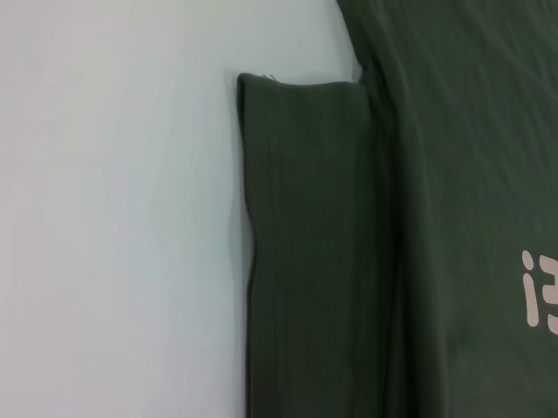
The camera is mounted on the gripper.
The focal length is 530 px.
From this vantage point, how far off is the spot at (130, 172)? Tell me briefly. About 7.8 inches from the camera.
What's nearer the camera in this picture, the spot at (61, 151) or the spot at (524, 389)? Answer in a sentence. The spot at (61, 151) is the nearer one.
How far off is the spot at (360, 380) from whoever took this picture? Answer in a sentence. The camera is 9.3 inches from the spot at (360, 380).
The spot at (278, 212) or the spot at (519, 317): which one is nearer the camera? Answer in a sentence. The spot at (278, 212) is closer.
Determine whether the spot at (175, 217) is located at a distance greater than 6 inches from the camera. Yes
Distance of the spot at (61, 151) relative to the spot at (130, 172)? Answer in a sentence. I get 1.0 inches.
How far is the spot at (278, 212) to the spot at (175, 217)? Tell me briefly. ~2.0 inches
